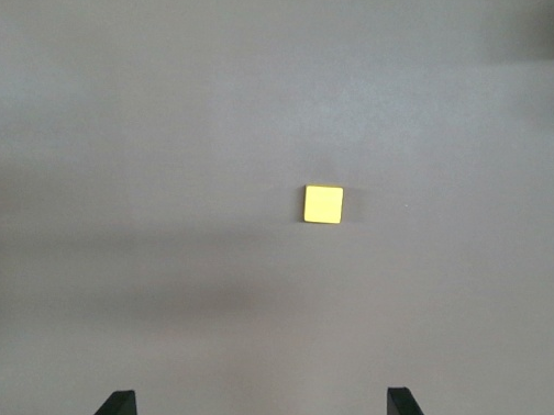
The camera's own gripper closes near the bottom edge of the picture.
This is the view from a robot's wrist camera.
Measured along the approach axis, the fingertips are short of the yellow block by 44 centimeters.
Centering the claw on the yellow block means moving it 6 centimeters right and 7 centimeters up.
